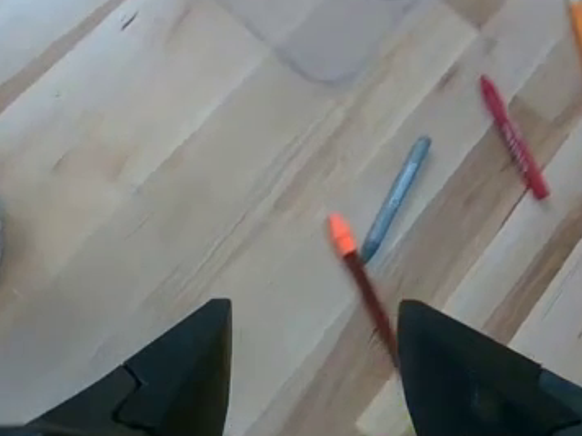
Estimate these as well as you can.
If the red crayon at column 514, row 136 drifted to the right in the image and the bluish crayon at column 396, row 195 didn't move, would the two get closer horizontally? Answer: No.
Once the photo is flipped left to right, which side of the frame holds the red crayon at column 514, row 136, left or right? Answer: Left.
